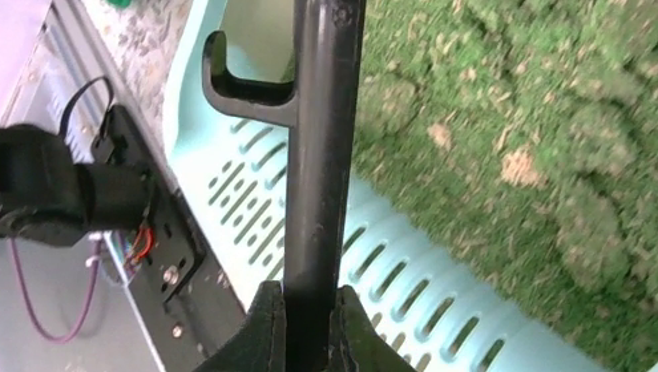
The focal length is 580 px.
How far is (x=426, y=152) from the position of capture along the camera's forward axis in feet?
1.085

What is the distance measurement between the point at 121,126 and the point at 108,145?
0.028 m

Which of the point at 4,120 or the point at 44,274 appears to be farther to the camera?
the point at 4,120

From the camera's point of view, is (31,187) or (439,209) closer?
(439,209)

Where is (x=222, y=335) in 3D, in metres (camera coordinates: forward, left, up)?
(0.460, 0.087, -0.122)

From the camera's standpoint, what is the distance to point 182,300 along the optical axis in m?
0.496

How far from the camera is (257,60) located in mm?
348

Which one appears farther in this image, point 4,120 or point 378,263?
point 4,120

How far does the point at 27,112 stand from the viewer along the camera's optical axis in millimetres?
713

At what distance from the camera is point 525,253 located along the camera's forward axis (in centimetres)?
29.5

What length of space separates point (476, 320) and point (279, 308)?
0.412 feet

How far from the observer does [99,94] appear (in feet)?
1.971

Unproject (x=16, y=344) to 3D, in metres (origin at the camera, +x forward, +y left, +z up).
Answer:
(0.719, 0.405, -0.205)

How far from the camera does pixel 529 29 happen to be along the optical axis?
0.294m

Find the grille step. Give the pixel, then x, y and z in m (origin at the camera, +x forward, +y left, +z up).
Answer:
(411, 295), at (0.240, -0.034, -0.046)

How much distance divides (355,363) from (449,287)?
0.490ft

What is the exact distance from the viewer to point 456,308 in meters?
0.230

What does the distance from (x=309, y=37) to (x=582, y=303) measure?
23.2 cm
